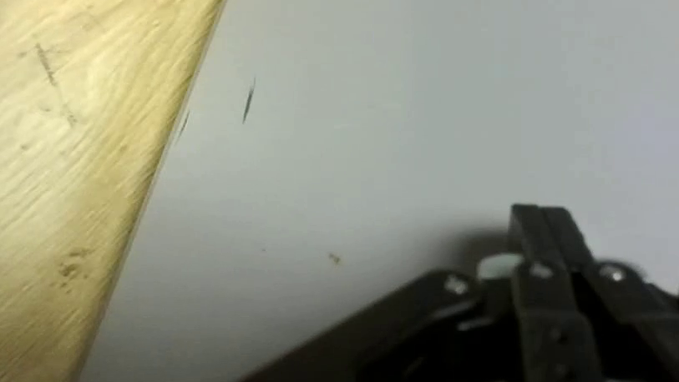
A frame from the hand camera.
Along the camera's viewing axis, the point at column 473, row 295 is 0.116m out.
The camera is separated from the point at column 295, row 352 by 0.100m.
From the lens, the point at column 520, row 228 is about 0.147m away.
The point at column 668, row 44 is at a depth of 0.178m.
The depth of the point at column 341, row 307 is 0.174m.
The point at column 575, row 205 lies at roughly 0.169m from the camera.
In camera coordinates, the point at column 644, row 72 has a depth of 0.177m.
